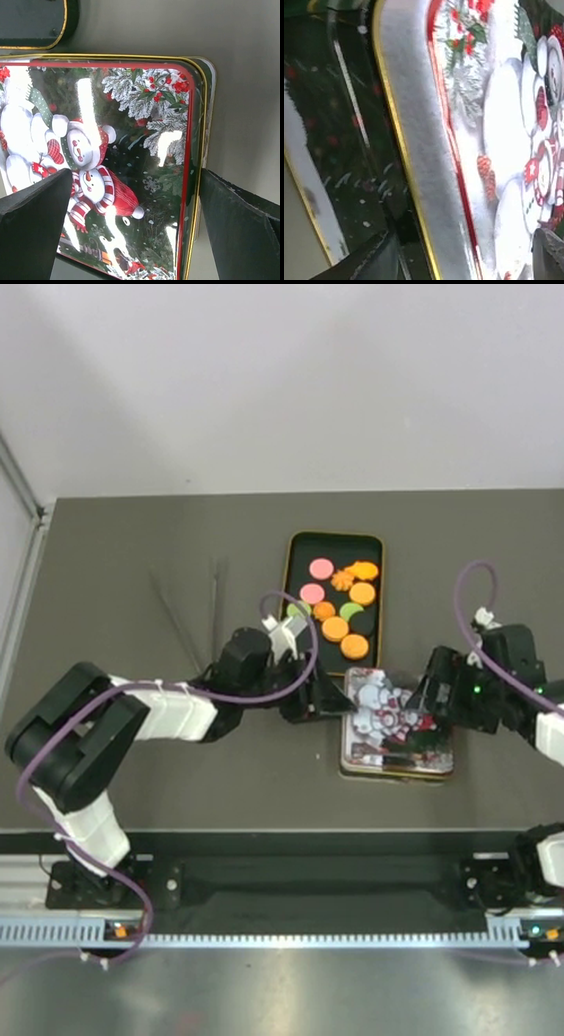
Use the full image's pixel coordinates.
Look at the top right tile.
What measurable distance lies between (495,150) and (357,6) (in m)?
0.062

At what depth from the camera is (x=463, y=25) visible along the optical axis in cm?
12.7

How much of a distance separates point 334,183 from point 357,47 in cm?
5.5

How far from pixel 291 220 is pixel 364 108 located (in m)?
0.064

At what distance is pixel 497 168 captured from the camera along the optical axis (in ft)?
0.493

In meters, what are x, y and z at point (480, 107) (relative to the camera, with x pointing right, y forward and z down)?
(0.018, 0.137, -0.010)

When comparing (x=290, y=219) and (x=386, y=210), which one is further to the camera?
(x=290, y=219)

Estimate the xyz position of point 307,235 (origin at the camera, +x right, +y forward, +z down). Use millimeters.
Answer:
(-46, 176, 38)

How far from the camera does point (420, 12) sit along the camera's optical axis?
0.115 metres

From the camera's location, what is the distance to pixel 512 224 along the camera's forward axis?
0.540ft

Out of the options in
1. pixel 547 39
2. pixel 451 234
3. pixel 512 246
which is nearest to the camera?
pixel 451 234

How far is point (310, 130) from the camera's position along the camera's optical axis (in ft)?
0.493

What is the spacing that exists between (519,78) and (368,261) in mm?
88

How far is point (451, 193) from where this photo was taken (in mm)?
132

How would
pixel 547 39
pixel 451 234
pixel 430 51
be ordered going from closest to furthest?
pixel 430 51
pixel 451 234
pixel 547 39

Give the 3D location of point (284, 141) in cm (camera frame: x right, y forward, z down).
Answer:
(-4.9, 16.1, 0.1)

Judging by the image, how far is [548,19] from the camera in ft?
0.614

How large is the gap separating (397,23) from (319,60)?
30 millimetres

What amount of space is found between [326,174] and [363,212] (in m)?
0.019

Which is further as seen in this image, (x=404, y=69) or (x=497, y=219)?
(x=497, y=219)

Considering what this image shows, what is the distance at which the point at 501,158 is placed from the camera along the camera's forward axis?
0.500ft

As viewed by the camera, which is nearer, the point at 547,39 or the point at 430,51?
the point at 430,51

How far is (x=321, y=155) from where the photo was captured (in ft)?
0.503
